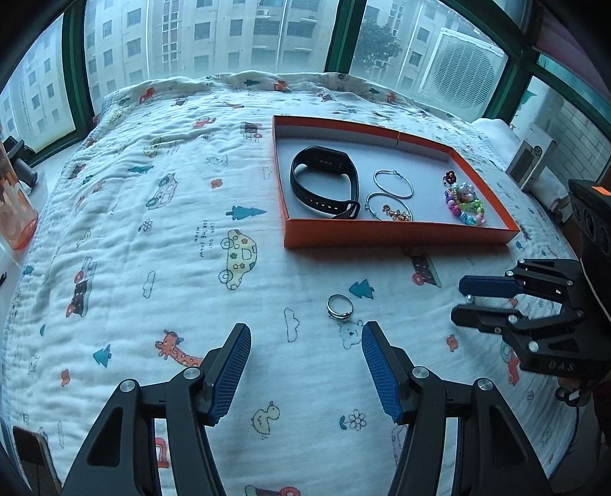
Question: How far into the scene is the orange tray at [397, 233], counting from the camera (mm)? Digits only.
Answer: 173

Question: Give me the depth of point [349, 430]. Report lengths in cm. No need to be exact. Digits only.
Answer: 11

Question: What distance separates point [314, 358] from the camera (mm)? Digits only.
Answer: 130

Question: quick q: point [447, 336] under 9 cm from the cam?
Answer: no

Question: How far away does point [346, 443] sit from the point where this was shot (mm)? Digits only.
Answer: 102

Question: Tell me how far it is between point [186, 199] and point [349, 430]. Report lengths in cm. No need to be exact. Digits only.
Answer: 22

